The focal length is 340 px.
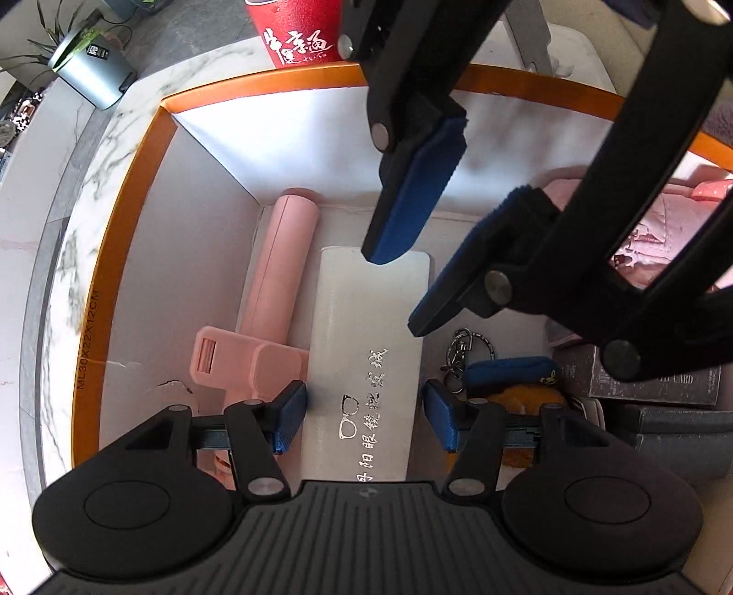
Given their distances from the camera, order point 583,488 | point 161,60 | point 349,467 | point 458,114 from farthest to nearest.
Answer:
point 161,60 > point 349,467 > point 458,114 > point 583,488

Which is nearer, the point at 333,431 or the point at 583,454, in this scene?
the point at 583,454

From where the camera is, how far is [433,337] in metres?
0.17

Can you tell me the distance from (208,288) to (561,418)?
177 millimetres

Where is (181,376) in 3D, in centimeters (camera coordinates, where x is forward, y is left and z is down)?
(16.0, 9.9, 3.8)

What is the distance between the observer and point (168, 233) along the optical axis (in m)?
0.14

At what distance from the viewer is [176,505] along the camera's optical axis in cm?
4.9

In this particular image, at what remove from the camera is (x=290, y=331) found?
18.1cm

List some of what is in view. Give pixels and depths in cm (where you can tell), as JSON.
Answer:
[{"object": "orange-rimmed box", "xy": [114, 256], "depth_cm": 11.2}, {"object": "plush keychain", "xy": [504, 370], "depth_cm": 14.7}, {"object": "clip", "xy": [279, 274], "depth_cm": 17.9}, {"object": "white glasses case", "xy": [366, 348]}, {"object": "pink pouch", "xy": [659, 229]}]

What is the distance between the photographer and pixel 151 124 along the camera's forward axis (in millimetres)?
115

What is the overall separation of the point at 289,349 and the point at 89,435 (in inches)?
4.03

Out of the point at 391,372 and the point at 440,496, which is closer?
the point at 440,496

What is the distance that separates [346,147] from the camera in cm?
14.4

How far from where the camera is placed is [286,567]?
4.0 cm

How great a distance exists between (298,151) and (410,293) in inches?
3.46

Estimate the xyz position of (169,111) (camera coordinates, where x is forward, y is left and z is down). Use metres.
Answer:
(0.119, 0.091, -0.089)

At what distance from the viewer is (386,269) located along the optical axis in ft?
0.45

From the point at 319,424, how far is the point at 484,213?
0.14m
